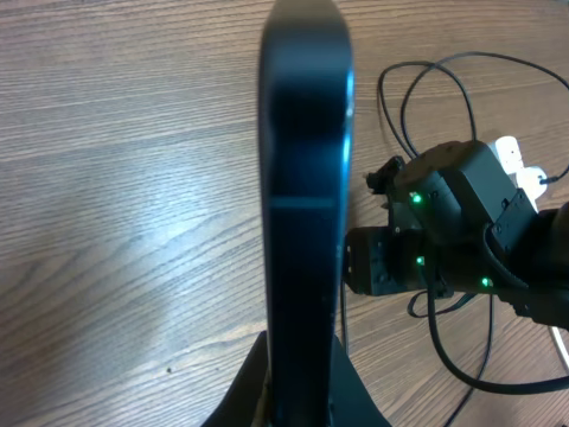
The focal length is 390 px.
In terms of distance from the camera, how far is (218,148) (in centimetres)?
42.6

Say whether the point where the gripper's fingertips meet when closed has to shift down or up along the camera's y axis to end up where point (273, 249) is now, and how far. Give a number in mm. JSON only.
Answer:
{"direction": "up", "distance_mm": 29}

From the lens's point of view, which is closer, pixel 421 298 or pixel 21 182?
pixel 21 182

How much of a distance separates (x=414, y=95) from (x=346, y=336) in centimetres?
35.9

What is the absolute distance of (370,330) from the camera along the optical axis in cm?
47.7

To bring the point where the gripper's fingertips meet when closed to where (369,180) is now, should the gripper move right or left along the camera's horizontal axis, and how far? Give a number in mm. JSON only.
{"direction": "right", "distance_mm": 85}

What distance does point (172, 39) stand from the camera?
16.56 inches

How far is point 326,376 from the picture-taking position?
0.202 ft

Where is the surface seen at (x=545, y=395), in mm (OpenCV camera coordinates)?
(429, 299, 605)

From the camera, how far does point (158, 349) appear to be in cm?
37.4

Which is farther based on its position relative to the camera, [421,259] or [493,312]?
[493,312]

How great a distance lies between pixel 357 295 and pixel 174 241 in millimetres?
230

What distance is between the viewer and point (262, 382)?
68mm

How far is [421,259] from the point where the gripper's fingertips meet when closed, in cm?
26.2

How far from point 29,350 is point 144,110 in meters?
0.24

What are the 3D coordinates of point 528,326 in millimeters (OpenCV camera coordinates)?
(400, 186, 608)

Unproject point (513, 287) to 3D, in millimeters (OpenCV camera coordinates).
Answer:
(155, 50, 251)

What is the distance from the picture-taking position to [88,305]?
1.164 ft

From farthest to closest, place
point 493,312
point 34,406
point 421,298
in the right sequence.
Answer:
point 493,312 → point 421,298 → point 34,406

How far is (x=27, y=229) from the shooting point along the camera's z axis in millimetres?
344

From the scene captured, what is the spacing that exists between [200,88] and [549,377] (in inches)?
27.49

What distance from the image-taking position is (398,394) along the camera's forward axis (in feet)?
1.59

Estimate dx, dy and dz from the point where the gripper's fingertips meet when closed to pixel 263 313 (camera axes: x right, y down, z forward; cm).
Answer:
(-2.6, 7.5, 32.5)

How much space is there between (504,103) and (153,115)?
1.923ft

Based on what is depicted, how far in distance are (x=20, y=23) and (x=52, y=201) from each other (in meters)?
0.17

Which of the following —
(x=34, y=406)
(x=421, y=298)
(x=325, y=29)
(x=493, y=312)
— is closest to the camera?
(x=325, y=29)

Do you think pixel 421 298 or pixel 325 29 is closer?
pixel 325 29
